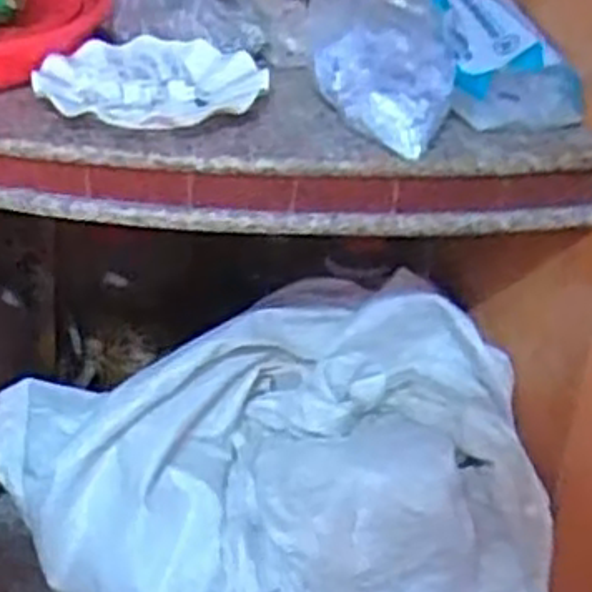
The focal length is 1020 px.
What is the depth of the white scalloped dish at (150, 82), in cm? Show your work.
Edges: (31, 82), (269, 82)
Physical span ≈ 19.6 cm
Span in pixels = 269 − 31 = 238 px
Distance from the camera = focal length × physical span ÷ span in pixels = 1020 × 19.6 ÷ 238 = 84.0 cm
